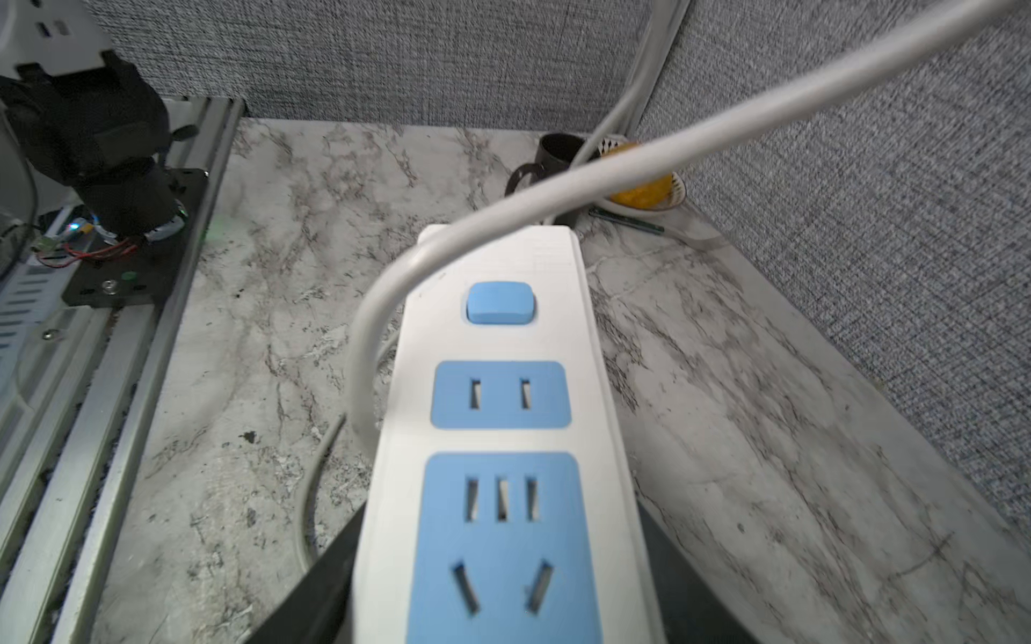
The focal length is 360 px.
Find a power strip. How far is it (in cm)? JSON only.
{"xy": [502, 542], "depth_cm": 6.4}
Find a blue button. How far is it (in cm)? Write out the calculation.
Location: (499, 300)
Opposite edges: (467, 303), (534, 303)
Size in pixels = 534 - 467 = 67 px
Real size: about 1.8 cm
Distance from the camera = focal length * real size / size in pixels = 360 * 1.8 / 67 = 9.7 cm
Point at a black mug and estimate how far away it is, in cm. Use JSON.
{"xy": [560, 146], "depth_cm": 50.0}
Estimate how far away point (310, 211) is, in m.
0.458
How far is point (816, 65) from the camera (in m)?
0.479
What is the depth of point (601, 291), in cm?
46.5
